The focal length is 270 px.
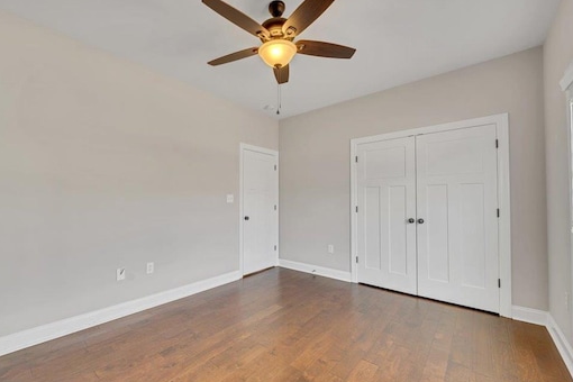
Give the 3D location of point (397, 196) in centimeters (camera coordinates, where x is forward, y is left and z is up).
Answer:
(347, -137, -7)

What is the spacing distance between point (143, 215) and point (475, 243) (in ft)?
11.7

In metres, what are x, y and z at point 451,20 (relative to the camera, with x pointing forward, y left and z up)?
(2.27, -1.31, 1.37)

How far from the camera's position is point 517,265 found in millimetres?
2732

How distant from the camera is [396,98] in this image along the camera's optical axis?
3502 millimetres

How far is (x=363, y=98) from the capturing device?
379 centimetres

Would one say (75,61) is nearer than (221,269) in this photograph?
Yes

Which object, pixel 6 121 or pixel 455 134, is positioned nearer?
pixel 6 121

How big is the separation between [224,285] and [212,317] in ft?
3.12

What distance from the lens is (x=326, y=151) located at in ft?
13.6

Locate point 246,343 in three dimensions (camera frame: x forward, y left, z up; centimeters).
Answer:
(216, 34, -126)

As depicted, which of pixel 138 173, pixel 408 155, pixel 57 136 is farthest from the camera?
pixel 408 155

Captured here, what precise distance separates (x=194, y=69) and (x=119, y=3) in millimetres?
1012

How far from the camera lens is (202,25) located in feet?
7.12

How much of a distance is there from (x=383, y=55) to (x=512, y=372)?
278 centimetres

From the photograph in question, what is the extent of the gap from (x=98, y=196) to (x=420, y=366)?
306cm

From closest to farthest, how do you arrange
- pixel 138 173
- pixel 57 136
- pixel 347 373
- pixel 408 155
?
pixel 347 373 < pixel 57 136 < pixel 138 173 < pixel 408 155

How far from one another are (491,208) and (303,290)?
2.23 metres

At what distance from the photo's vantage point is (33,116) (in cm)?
206

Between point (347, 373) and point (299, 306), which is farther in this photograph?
point (299, 306)

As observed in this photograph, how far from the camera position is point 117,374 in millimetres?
1724

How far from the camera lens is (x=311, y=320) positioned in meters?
2.59

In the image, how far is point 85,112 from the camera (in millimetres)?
2384
